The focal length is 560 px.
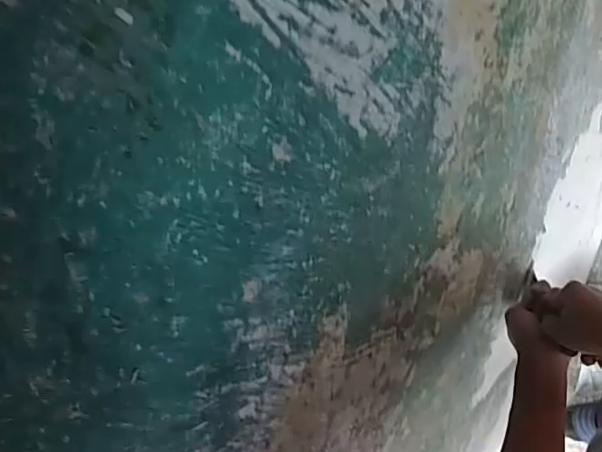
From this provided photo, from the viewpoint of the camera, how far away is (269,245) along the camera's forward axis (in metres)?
0.241

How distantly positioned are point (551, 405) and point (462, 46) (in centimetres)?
35.6

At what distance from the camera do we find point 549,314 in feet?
1.725

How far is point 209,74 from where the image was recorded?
182 millimetres

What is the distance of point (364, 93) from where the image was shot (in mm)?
253

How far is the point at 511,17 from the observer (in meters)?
0.347

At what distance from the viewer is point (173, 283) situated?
203mm

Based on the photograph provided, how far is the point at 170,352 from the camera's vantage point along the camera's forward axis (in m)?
0.213

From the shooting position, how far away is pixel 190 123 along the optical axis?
184 mm

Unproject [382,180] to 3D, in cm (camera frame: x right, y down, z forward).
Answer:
(4.4, -2.4, 29.7)

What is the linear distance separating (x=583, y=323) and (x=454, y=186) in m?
0.212

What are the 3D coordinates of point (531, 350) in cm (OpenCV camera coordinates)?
(23.0, 13.0, 52.4)

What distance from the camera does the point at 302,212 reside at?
0.251 m

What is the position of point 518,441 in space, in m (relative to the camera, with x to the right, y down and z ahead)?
(0.185, 0.199, 0.454)
